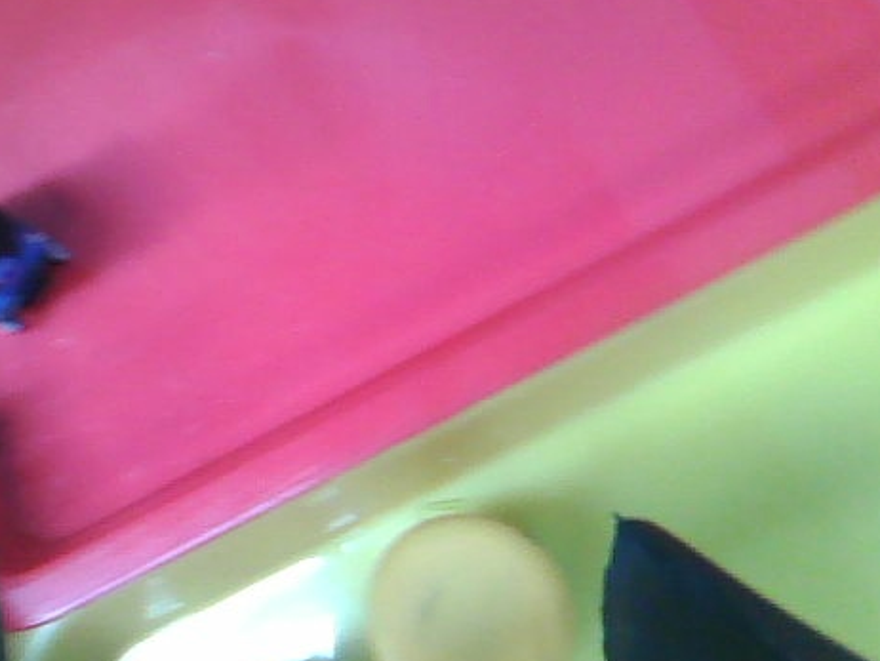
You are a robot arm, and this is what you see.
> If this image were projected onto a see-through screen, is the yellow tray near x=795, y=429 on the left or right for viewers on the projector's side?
right
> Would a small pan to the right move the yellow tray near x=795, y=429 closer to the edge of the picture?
no
